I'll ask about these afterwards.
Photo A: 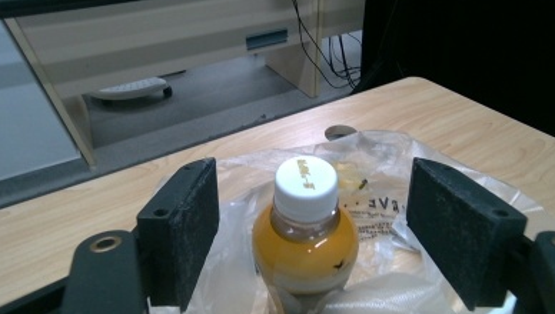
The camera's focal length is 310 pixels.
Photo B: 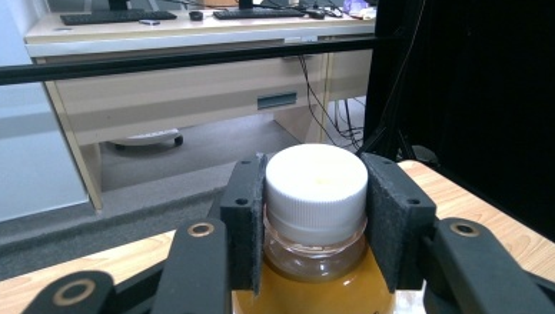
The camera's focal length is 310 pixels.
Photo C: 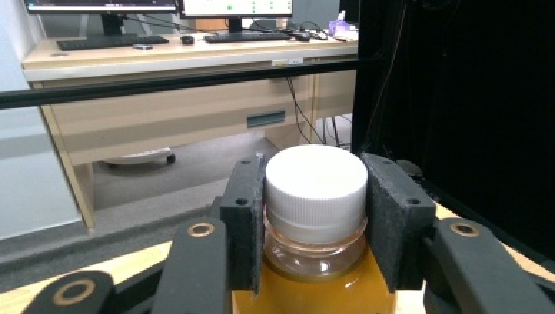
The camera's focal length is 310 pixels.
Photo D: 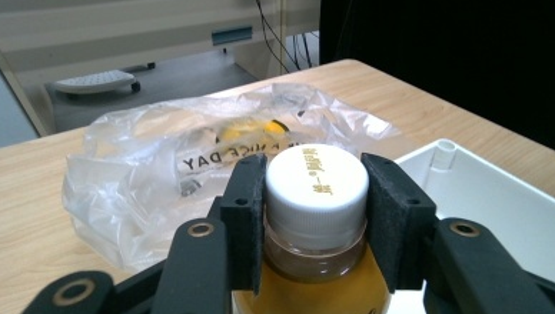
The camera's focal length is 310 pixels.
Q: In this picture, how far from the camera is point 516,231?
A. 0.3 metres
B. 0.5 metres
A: A.
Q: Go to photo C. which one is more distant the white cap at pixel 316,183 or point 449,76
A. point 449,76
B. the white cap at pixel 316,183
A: A.
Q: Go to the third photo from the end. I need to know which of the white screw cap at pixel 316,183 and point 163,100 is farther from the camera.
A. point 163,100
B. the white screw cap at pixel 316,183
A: A.
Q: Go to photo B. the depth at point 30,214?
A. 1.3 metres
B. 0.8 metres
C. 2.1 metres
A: A.
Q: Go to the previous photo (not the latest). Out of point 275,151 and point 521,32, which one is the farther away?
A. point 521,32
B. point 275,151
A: B.
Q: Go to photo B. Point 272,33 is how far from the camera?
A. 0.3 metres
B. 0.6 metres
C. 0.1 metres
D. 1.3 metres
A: D.
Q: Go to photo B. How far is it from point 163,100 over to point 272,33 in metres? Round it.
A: 0.5 metres
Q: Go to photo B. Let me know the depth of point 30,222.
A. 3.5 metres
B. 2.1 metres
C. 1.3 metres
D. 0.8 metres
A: C.
